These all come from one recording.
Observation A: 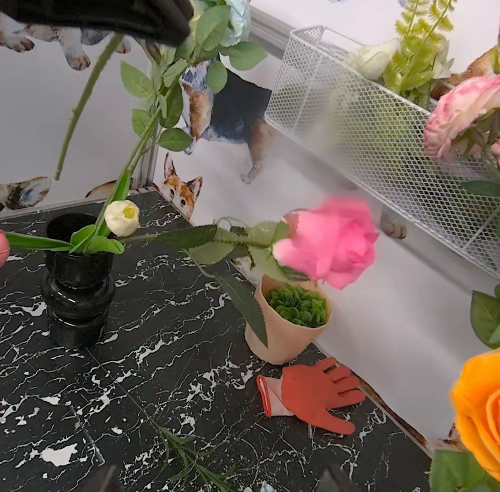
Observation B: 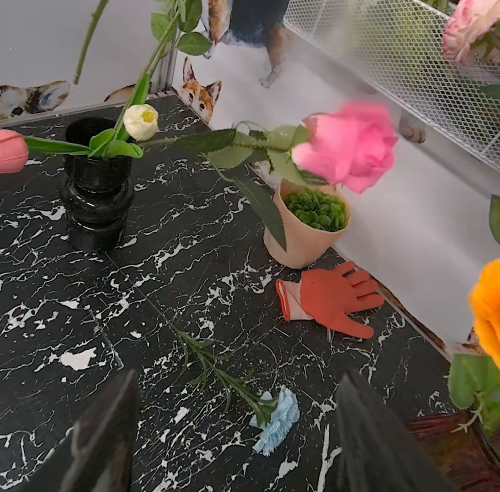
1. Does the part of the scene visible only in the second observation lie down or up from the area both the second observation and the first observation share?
down
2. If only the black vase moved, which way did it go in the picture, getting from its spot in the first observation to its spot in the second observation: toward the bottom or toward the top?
toward the top
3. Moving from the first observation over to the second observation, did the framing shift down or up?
down
